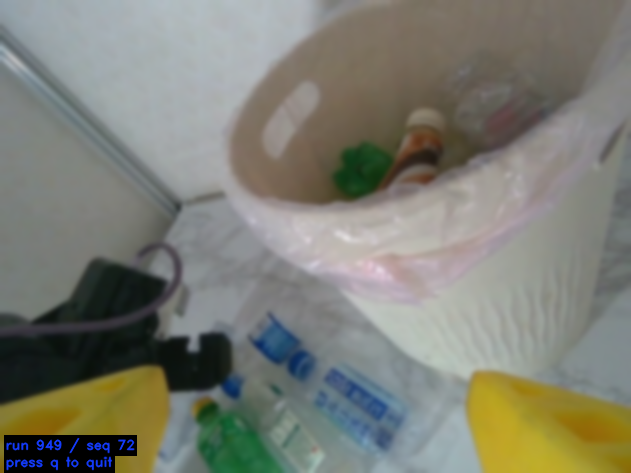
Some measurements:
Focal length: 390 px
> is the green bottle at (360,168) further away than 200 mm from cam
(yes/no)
Yes
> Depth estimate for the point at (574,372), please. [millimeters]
Around 355 mm
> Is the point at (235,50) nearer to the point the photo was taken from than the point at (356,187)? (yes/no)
No
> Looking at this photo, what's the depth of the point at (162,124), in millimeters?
Around 767 mm
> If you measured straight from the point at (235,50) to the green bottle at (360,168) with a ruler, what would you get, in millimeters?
Around 348 mm
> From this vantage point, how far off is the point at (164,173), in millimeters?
Around 898 mm
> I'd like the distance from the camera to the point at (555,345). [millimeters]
Around 330 mm
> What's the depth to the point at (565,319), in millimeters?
Around 303 mm
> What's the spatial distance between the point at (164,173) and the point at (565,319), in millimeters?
Around 837 mm
